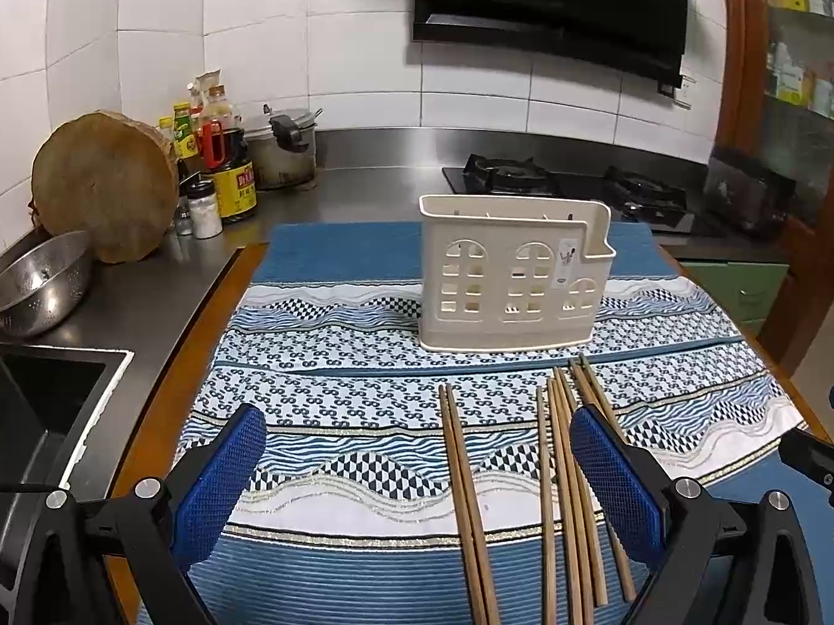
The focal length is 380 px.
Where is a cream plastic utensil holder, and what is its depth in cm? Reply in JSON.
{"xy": [513, 271], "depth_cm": 33.1}
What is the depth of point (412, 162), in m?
1.067
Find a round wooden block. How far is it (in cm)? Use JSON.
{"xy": [105, 176], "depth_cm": 47.3}
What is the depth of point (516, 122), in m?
1.039
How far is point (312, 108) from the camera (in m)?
0.966
